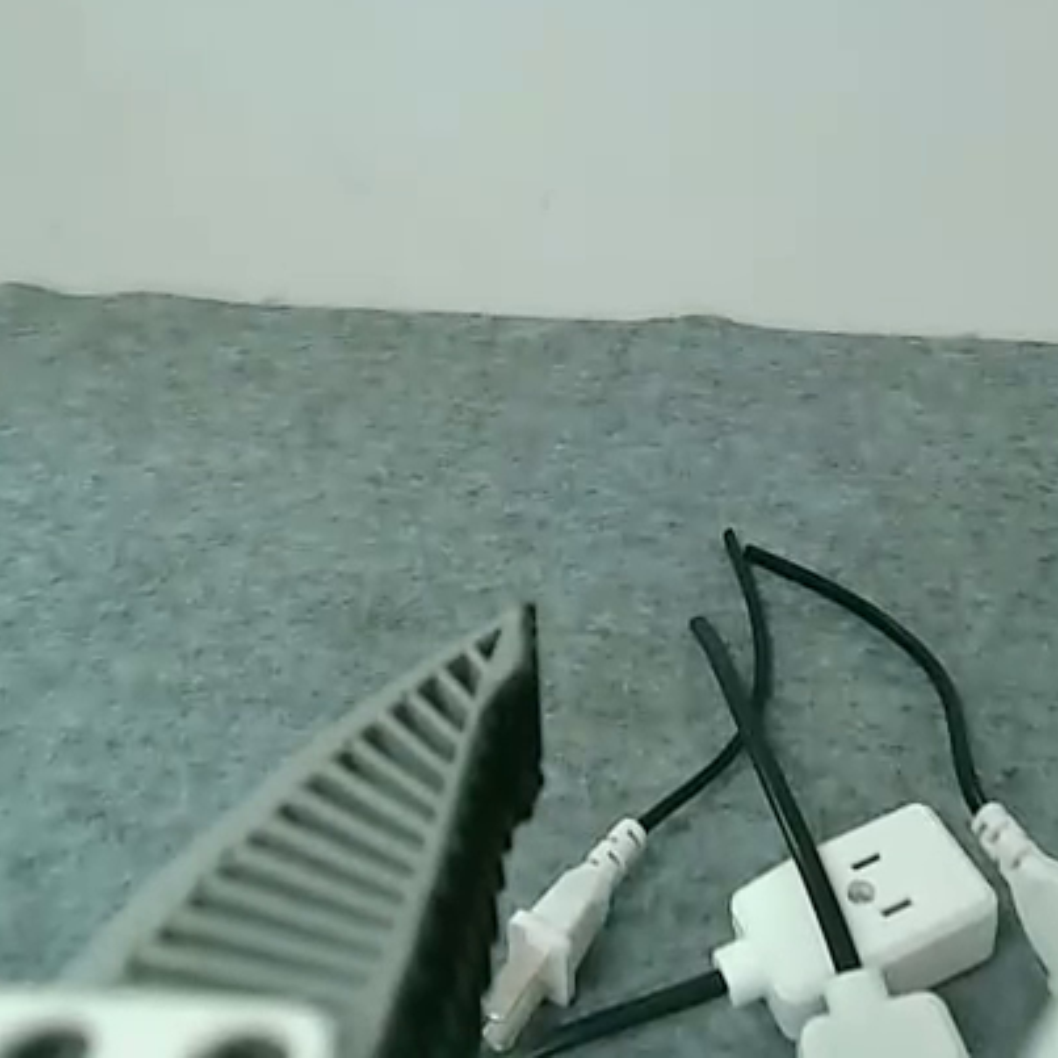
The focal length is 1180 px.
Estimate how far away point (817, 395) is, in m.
0.443
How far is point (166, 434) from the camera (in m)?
0.437
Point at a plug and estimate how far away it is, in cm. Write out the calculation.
Location: (550, 938)
Edge pixels: (519, 914), (590, 947)
Size in the image = √((590 − 519)² + (947 − 914)²) = 78 px
True size ≈ 1.7 cm
Depth = focal length × true size / size in the image = 1180 × 1.7 / 78 = 25.7 cm
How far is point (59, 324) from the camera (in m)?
0.514
